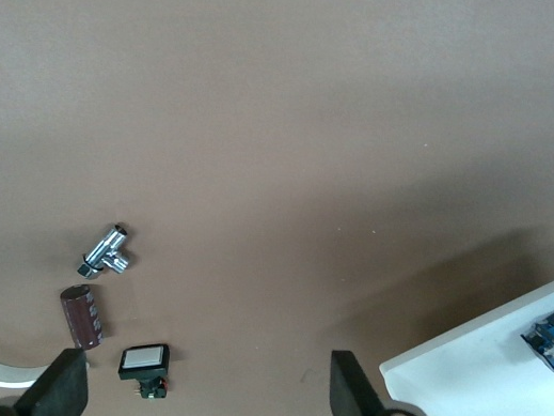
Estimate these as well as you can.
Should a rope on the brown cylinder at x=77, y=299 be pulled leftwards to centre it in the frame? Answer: No
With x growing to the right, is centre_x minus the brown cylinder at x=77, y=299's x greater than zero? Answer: Yes
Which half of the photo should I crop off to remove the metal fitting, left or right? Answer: Left
